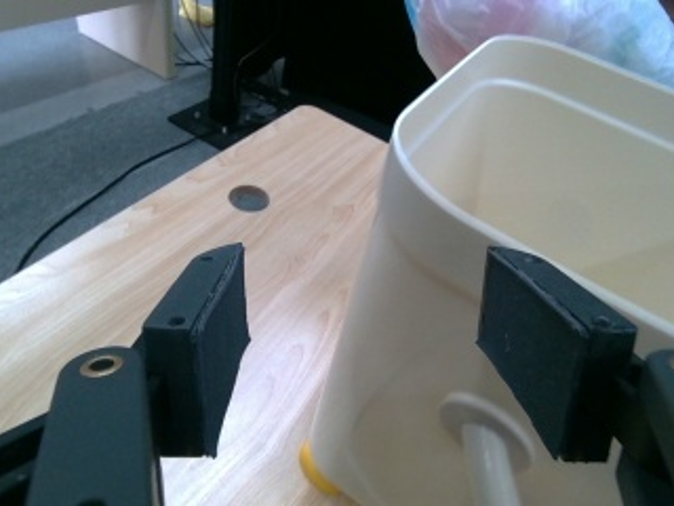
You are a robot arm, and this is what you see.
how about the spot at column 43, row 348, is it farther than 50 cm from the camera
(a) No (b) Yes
a
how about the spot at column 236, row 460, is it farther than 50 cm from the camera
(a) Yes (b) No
b
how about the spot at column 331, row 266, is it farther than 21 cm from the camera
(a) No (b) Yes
b
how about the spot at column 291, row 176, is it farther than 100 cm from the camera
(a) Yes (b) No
b
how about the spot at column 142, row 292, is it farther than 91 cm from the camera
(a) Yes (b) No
b
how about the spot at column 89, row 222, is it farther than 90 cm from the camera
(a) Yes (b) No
a
